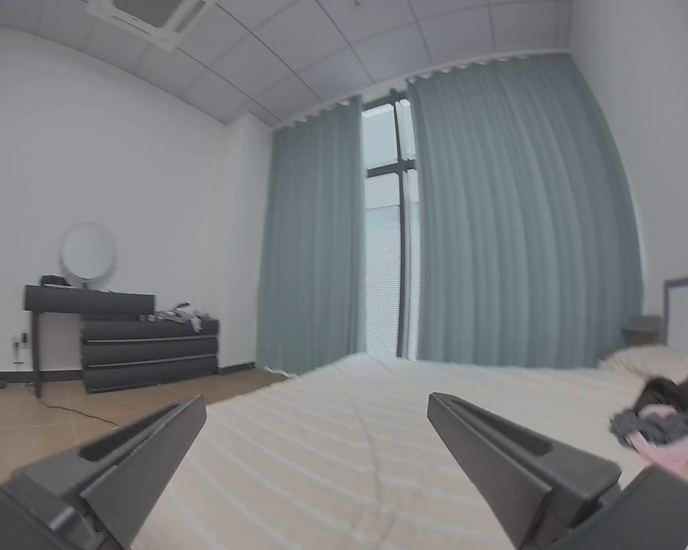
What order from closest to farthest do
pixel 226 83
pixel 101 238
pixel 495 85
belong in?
pixel 101 238
pixel 495 85
pixel 226 83

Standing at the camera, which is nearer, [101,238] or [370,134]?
[101,238]

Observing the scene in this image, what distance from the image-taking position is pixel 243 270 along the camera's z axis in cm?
239.2

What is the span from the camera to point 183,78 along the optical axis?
1.737 m

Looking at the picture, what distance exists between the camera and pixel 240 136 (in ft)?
7.910

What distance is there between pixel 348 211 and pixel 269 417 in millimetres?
1832

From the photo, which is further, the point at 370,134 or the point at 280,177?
the point at 280,177

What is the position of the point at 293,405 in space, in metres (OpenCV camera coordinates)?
(-0.158, 0.427, 0.722)

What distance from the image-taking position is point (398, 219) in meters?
2.038

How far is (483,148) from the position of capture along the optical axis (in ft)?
5.421

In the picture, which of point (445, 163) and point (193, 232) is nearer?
point (445, 163)

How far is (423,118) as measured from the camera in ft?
6.229

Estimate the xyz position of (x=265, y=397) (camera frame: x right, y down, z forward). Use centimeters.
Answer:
(-26.7, 42.8, 76.1)

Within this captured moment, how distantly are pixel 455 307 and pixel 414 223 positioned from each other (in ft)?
2.421

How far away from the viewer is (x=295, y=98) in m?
2.307

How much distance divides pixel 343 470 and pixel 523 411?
640 mm

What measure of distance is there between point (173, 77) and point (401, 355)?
3.423 metres

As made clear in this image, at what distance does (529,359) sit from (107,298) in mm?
2965

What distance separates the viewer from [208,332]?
201.3 cm

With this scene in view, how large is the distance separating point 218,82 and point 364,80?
4.909 ft

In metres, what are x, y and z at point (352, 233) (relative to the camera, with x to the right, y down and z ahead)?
(0.077, -0.362, 2.103)

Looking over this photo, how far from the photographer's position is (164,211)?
6.378 feet

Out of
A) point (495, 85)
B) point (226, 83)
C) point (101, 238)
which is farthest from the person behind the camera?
point (226, 83)
